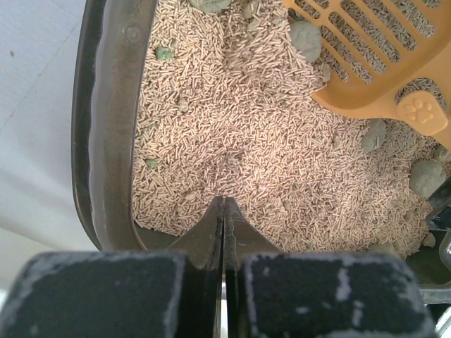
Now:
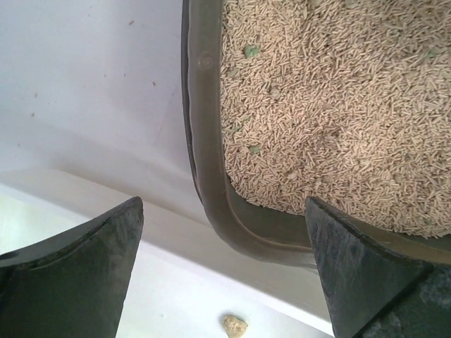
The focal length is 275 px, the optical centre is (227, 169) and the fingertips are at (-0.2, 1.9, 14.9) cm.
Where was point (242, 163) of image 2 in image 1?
[136, 177]
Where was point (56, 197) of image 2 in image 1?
out of view
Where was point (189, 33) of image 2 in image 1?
out of view
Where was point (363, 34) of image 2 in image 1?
[273, 69]
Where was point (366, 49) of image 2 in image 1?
[274, 83]
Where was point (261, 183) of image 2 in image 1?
[155, 203]
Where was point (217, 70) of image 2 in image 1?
[144, 46]
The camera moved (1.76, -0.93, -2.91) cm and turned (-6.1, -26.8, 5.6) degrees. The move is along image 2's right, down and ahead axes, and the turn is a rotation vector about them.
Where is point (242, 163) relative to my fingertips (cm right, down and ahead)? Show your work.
Match in image 1: (136, 177)
Lens distortion: small
With the camera's turn undone = (136, 177) rotated by (6.1, 26.8, -5.6) degrees = (268, 150)
Disparity in x = 268 - 242 = 26 px
Pixels from centre = 268 - 227 = 41 px
Depth = (focal length · move right - pixels from centre · move ahead) / disparity = (275 · 1.76 - 41 · (-2.91)) / 26 = (484 - (-119.31)) / 26 = 603.31 / 26 = 23.2 cm
Right of the camera = (x - centre x) · depth / focal length = (242 - 227) · 23.2 / 275 = 1.3 cm
Down from the camera = (y - centre y) · depth / focal length = (163 - 169) · 23.2 / 275 = -0.5 cm
From the fingertips = (right, down, depth) - fingertips = (1.3, -0.5, 23.2) - (-0.2, 1.9, 14.9) = (1.5, -2.4, 8.3) cm
Would closing now pinch that exact spot? no
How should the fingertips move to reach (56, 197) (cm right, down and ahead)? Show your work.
Match in image 1: out of view, so can't triangulate
Estimated depth ≈ 22.4 cm
Right of the camera ≈ -14.1 cm
Down from the camera ≈ 2.3 cm
From the fingertips = (right, down, depth) - fingertips = (-14.1, 2.3, 22.4) - (-0.2, 1.9, 14.9) = (-13.9, 0.4, 7.5) cm
Would closing now pinch that exact spot? no
